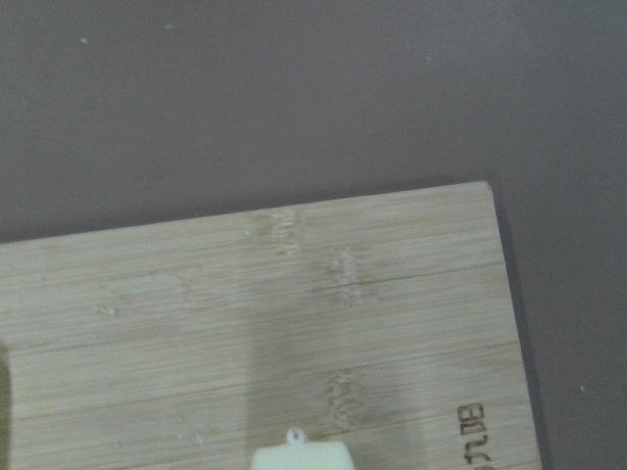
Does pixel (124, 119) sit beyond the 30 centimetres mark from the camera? nope
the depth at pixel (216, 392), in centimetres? 16.3 centimetres
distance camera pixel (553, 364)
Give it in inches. 7.5 inches
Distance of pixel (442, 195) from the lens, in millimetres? 176 millimetres
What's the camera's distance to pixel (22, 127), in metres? 0.187 metres
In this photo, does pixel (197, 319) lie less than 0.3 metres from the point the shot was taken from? yep
